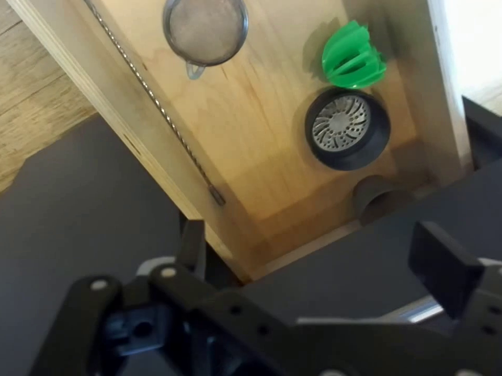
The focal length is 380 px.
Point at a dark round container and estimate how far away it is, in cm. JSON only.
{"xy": [376, 139], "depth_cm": 42.4}
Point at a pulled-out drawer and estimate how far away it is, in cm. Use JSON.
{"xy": [252, 136], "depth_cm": 42.5}
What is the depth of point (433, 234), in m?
0.142
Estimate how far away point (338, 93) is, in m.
0.398
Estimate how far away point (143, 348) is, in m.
0.116
